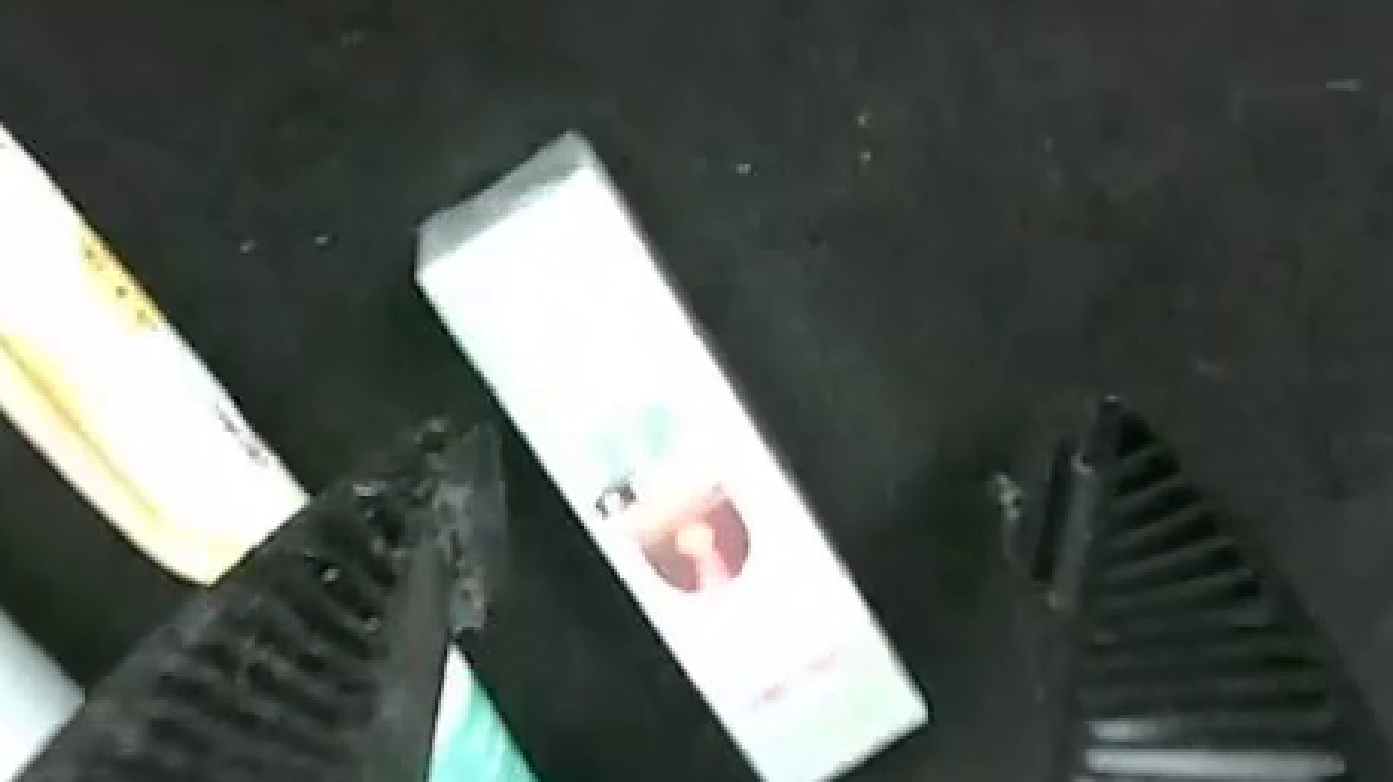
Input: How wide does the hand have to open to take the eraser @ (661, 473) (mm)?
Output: 18 millimeters
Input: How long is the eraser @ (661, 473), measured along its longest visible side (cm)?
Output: 6 centimeters
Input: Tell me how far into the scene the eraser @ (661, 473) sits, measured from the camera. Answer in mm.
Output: 119 millimeters
